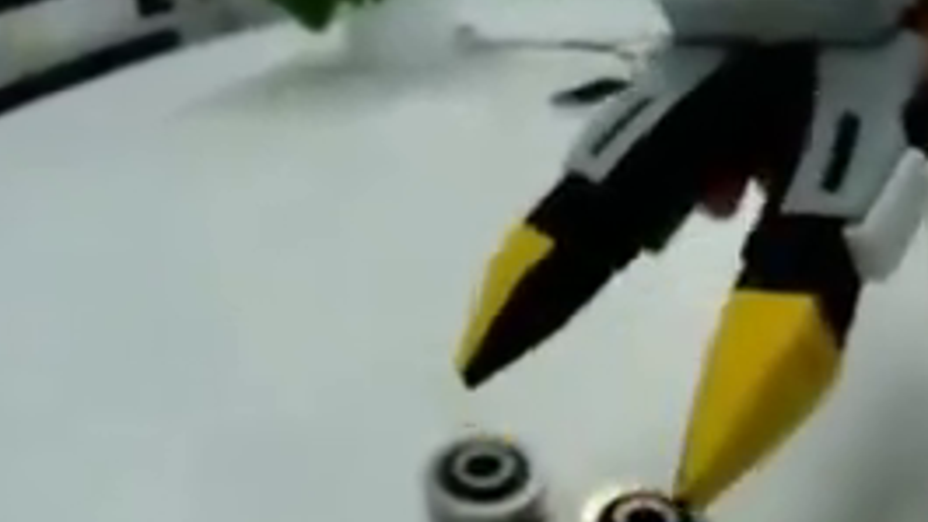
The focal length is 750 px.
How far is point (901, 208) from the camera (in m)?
0.16
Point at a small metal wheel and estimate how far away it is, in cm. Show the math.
Location: (481, 488)
Endpoints: (428, 493), (541, 493)
Size in the image = 541 - 428 = 113 px
Real size ~ 3.6 cm
Depth = focal length * real size / size in the image = 750 * 3.6 / 113 = 23.9 cm
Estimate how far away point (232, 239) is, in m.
0.44
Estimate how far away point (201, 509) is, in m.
0.25
